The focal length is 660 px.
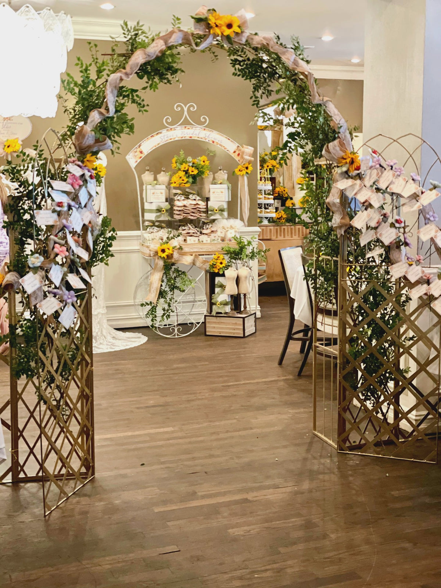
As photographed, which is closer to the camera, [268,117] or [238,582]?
[238,582]

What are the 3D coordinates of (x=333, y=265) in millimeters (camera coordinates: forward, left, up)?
(3447, -590, 147)

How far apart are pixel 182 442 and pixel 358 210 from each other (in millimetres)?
1570

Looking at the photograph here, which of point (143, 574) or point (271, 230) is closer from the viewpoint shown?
point (143, 574)

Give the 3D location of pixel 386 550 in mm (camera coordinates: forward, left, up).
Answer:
(2492, -627, -971)

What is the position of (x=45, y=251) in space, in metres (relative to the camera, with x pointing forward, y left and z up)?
(2.85, 0.76, 0.18)

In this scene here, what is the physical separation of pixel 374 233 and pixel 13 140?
2280 millimetres

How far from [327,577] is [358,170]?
1835 mm

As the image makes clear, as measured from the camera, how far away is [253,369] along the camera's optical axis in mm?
5145

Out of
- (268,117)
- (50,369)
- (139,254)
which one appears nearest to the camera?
(50,369)

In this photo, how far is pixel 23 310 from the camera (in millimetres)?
2811

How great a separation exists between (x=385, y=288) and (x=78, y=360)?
5.08ft

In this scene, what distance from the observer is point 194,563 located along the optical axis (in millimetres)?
2404

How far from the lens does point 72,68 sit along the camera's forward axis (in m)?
6.36

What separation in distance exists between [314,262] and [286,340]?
1.68 meters

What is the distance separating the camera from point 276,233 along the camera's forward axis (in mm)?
8867

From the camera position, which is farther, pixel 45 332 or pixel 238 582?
pixel 45 332

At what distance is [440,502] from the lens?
2869 mm

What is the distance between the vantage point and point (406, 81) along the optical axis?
3734mm

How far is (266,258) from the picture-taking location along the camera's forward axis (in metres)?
8.52

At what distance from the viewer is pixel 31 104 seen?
3.85m

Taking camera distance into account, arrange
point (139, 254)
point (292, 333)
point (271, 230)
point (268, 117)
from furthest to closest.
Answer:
point (271, 230), point (139, 254), point (292, 333), point (268, 117)

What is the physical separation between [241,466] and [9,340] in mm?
1292
